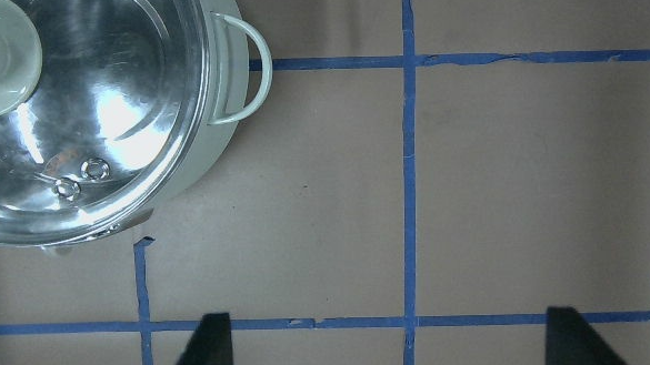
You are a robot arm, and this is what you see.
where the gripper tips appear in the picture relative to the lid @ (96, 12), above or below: Below.
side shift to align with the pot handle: 2.5 in left.
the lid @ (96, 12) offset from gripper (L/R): 8.3 in left.
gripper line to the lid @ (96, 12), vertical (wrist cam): 5.0 in up.
